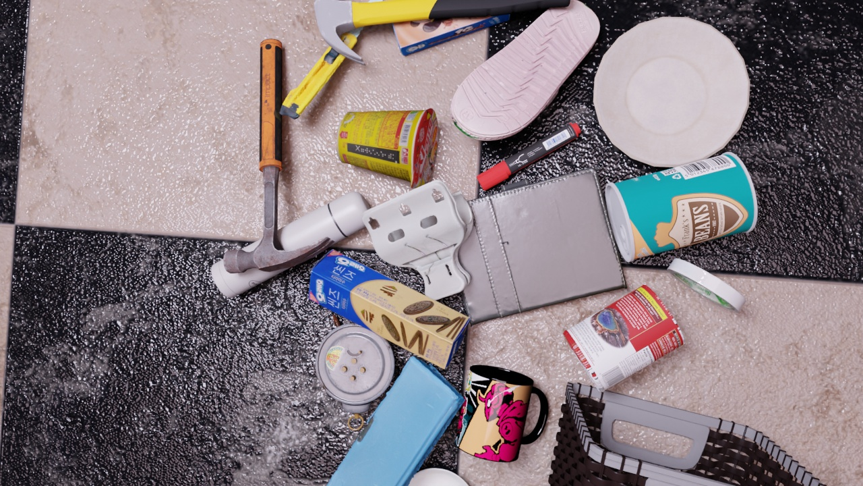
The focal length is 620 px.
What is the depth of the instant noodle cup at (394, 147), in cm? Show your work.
Edge pixels: (337, 147), (437, 147)
True size ≈ 12.9 cm
Size in pixels = 437 - 337 = 100 px
Depth = focal length × true size / size in pixels = 620 × 12.9 / 100 = 80.0 cm
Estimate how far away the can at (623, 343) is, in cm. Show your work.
Edge pixels: (581, 363), (669, 310)
True size ≈ 12.6 cm
Size in pixels = √((669 - 581)² + (363 - 310)²) = 103 px
Depth = focal length × true size / size in pixels = 620 × 12.6 / 103 = 75.8 cm
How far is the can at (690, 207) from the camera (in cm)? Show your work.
Edge pixels: (610, 223), (754, 187)
True size ≈ 18.0 cm
Size in pixels = √((754 - 610)² + (223 - 187)²) = 148 px
Depth = focal length × true size / size in pixels = 620 × 18.0 / 148 = 75.4 cm
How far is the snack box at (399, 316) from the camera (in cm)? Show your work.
Edge pixels: (313, 268), (459, 344)
True size ≈ 21.0 cm
Size in pixels = √((459 - 313)² + (344 - 268)²) = 165 px
Depth = focal length × true size / size in pixels = 620 × 21.0 / 165 = 78.9 cm
